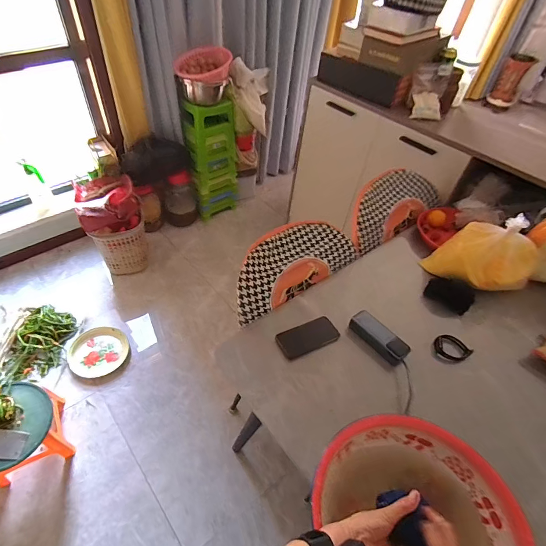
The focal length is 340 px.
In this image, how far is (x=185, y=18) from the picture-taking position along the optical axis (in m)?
1.98

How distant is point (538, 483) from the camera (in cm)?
74.2

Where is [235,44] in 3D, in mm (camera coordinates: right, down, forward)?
(-261, -1410, 2267)

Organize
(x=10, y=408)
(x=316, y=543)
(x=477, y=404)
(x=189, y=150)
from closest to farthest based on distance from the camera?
(x=316, y=543), (x=477, y=404), (x=10, y=408), (x=189, y=150)

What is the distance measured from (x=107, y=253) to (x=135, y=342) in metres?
0.58

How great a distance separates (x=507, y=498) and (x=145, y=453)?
1.29 metres

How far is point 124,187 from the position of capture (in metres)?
1.90

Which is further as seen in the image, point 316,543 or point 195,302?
point 195,302

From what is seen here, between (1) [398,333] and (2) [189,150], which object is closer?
(1) [398,333]

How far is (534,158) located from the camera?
1.40 metres

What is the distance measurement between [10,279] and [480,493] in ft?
7.99

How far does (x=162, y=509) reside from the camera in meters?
1.21

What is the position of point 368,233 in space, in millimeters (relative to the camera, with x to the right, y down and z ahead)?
(316, -122, 1224)

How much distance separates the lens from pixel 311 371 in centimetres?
84.1

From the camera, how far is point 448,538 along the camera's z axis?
17.86 inches

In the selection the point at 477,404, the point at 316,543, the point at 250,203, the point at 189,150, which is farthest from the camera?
the point at 250,203

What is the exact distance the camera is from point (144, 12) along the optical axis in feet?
5.81

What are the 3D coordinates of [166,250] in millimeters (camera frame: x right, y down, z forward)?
(-752, -141, 2271)

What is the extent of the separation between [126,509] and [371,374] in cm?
113.3

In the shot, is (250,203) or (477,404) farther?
(250,203)

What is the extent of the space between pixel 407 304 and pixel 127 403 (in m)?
1.29

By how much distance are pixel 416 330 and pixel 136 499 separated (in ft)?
4.08

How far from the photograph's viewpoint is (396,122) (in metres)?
1.51
